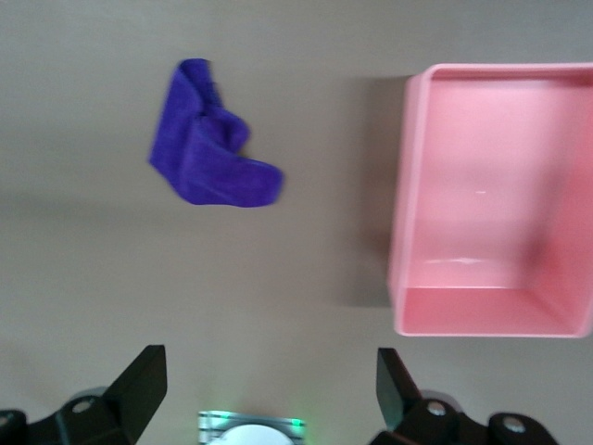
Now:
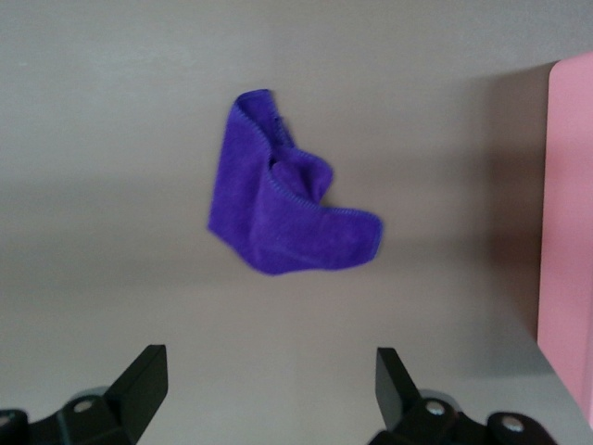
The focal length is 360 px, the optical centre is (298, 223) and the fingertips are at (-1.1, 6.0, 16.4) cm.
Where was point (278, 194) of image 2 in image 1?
[202, 140]
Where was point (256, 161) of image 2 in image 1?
[189, 113]
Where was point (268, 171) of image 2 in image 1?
[197, 122]
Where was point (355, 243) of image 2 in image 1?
[261, 188]
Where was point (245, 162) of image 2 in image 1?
[181, 113]
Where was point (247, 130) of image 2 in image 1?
[186, 88]
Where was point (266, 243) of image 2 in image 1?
[191, 177]
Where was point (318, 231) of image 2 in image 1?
[231, 174]
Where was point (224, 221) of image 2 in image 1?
[162, 157]
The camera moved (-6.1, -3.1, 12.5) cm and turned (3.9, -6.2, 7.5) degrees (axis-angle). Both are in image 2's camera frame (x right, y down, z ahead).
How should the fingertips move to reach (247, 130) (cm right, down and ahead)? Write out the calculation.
In image 1: (186, 88)
Lens distortion: small, but the point shifts too little to triangulate reliably
Depth ≈ 33.4 cm
Right of the camera = (x − centre x) × depth / focal length = (247 − 298) × 33.4 / 360 = -4.7 cm
Down from the camera = (y − centre y) × depth / focal length = (130 − 223) × 33.4 / 360 = -8.6 cm
From the fingertips = (right, down, depth) − fingertips = (-4.7, -8.6, 33.4) − (-1.1, 6.0, 16.4) = (-3.6, -14.6, 17.0) cm
Would closing now pinch that exact spot? no
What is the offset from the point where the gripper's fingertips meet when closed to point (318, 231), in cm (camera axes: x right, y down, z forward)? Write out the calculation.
In image 1: (231, 174)
Lens distortion: small
Without the rotation = (231, 174) rotated by (-3.9, 6.2, -7.5) degrees = (267, 206)
Parallax in x = 267 − 318 = -51 px
Pixels from centre = 267 − 298 = -31 px
Depth = (focal length × move right − pixels from centre × move ahead) / parallax = (360 × (-6.1) − (-31) × 12.5) / (-51) = (-2196 − (-387.5)) / (-51) = -1808.5 / (-51) = 35.5 cm
Right of the camera = (x − centre x) × depth / focal length = (318 − 298) × 35.5 / 360 = 2.0 cm
Down from the camera = (y − centre y) × depth / focal length = (231 − 223) × 35.5 / 360 = 0.8 cm
From the fingertips = (right, down, depth) − fingertips = (2.0, 0.8, 35.5) − (-1.1, 6.0, 16.4) = (3.1, -5.2, 19.1) cm
Would closing now pinch that exact spot? no
